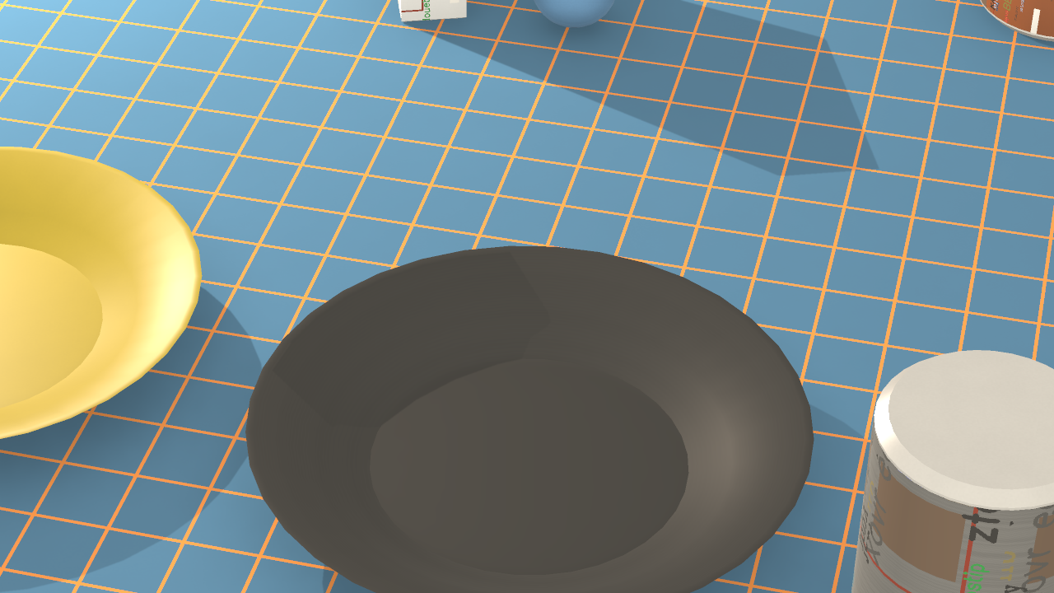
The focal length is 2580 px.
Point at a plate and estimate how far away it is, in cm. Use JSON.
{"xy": [529, 427], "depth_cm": 96.3}
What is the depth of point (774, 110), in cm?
113.3
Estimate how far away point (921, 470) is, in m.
0.793
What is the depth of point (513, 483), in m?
0.939
